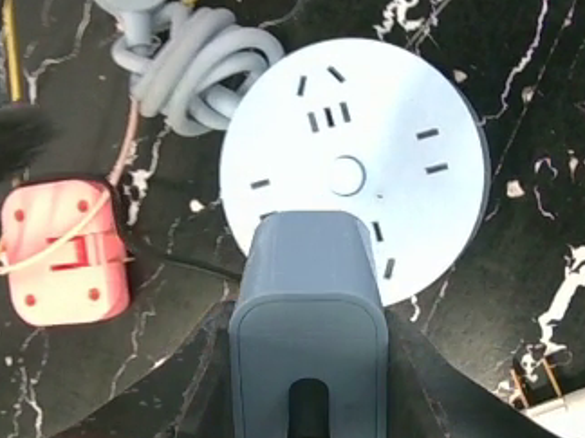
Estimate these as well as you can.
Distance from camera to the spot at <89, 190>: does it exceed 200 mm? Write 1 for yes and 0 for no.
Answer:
1
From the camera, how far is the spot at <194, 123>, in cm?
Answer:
Estimated at 28.7 cm.
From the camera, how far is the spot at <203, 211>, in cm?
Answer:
31.6 cm.
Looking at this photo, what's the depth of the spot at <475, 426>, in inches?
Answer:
Around 3.3 in.
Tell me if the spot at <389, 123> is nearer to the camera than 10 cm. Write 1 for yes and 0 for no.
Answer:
0
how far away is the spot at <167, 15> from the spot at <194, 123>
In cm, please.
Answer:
That's roughly 5.4 cm.
